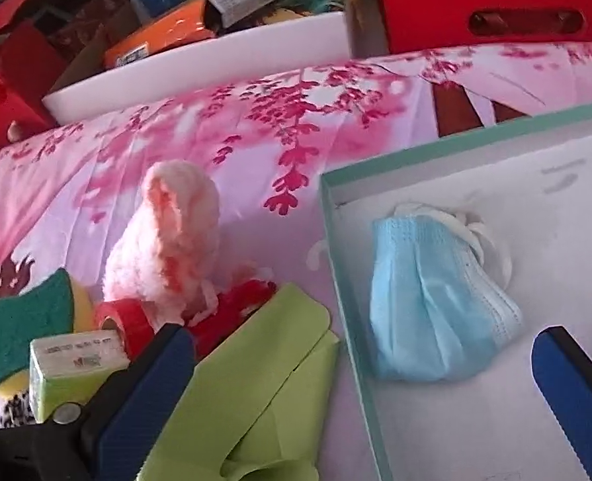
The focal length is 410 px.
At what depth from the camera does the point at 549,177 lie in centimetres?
22.0

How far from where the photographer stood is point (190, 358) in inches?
4.33

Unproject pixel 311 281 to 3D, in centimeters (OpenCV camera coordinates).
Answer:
(0.9, 2.4, 23.4)

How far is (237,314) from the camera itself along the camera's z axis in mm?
216

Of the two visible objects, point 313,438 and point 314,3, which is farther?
point 314,3

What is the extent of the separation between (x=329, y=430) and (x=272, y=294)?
0.264ft

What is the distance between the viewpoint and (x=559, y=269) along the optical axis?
187 mm

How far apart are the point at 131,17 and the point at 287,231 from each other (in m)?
0.621

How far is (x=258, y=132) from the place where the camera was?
0.321 metres

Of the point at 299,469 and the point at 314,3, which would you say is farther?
the point at 314,3

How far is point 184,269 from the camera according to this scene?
0.195 metres

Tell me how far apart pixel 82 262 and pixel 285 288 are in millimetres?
178

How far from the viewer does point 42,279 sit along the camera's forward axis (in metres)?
0.295

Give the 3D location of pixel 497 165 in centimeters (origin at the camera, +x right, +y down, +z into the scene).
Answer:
(13.0, -4.8, 23.8)

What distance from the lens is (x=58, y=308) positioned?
23.4 cm

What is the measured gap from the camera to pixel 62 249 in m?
0.308

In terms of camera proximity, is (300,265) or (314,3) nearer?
(300,265)

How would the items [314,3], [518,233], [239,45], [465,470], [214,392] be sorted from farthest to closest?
[314,3], [239,45], [518,233], [214,392], [465,470]

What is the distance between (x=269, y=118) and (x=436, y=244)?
0.199 m

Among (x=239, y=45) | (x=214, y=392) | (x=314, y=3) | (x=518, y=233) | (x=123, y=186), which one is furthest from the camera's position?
(x=314, y=3)

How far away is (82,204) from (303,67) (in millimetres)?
254

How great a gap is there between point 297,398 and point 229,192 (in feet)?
0.525

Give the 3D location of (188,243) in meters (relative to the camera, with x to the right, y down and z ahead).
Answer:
(-0.049, 0.002, 0.181)
